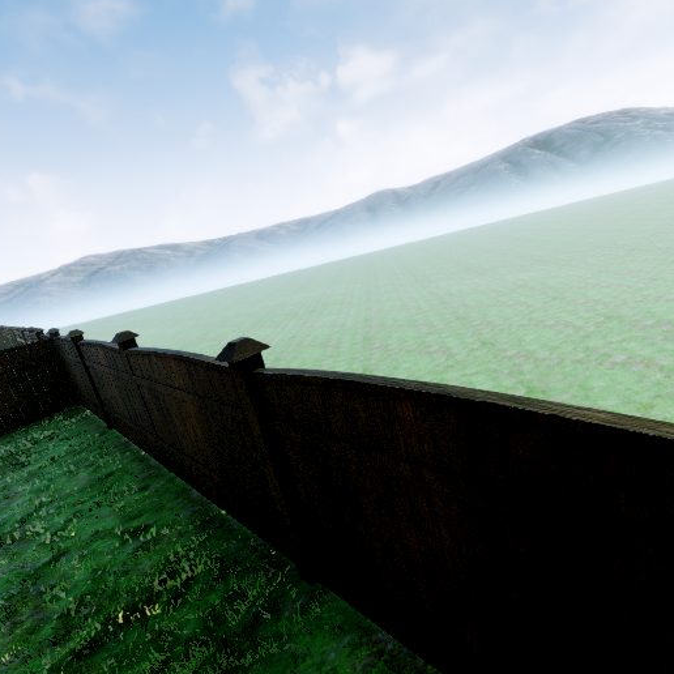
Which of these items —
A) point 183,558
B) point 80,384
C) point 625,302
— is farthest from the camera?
point 80,384

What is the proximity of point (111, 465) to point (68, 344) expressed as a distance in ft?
13.1

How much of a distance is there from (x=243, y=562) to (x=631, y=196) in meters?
46.6

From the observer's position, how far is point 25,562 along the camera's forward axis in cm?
536

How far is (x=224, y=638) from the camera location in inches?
137

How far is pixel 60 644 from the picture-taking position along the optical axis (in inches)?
155

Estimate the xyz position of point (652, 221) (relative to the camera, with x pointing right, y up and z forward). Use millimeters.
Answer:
(16113, 5918, 20235)

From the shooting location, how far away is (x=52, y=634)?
13.4 ft

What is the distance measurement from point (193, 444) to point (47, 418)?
9028 millimetres

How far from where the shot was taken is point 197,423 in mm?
4781

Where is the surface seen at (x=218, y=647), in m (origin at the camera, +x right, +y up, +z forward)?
(-0.92, -2.44, 3.42)

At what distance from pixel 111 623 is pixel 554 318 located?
29.5ft

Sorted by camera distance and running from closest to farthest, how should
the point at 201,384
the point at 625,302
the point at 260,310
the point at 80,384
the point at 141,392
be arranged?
the point at 201,384, the point at 141,392, the point at 625,302, the point at 80,384, the point at 260,310

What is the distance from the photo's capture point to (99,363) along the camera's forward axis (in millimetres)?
7970

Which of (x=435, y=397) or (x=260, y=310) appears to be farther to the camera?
(x=260, y=310)

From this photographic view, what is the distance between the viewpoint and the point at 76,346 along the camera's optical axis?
29.6 feet

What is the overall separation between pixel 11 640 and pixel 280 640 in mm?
2647

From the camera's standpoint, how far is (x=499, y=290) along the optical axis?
13.2m

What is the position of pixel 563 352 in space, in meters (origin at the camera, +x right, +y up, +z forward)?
(3.95, -0.25, 7.05)

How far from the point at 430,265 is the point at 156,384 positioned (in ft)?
71.6

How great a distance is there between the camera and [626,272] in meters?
11.8

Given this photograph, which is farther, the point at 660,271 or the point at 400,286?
the point at 400,286

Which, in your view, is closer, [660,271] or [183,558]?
[183,558]
